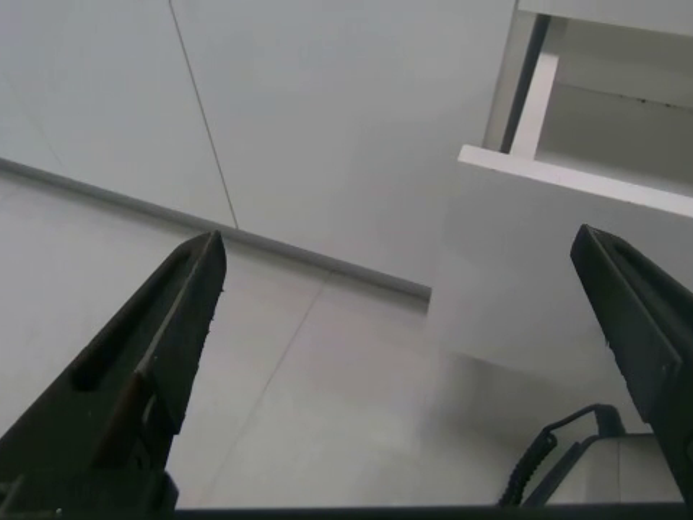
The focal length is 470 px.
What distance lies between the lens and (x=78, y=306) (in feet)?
2.699

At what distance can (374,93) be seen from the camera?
0.516 meters

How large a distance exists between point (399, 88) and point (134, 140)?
0.458 m

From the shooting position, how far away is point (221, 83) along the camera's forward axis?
23.46 inches

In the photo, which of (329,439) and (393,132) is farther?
(329,439)

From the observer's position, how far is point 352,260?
0.736 m

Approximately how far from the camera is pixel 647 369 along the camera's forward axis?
0.315 ft

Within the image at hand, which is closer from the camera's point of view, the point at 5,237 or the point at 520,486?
the point at 520,486

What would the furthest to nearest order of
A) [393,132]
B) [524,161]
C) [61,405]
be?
[393,132]
[524,161]
[61,405]

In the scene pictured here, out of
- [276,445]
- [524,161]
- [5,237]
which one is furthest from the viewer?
[5,237]

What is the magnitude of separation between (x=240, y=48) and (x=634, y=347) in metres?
0.551

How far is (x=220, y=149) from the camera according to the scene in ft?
2.239

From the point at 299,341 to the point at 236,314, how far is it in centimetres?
12.3

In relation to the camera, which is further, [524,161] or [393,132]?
[393,132]

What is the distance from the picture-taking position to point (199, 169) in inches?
28.81

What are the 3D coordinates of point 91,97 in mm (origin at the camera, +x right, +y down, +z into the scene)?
(-381, -243, 719)

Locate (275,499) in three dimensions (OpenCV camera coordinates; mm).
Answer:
(-96, 320, 629)

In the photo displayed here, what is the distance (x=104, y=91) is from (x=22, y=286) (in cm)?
40.0

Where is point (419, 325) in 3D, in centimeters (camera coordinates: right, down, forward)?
(12.1, 10.9, 77.8)

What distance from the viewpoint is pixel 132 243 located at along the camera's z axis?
0.909m

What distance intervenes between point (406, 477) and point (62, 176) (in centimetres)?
88.4

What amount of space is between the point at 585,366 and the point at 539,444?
10.71 inches

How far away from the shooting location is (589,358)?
14.76 inches
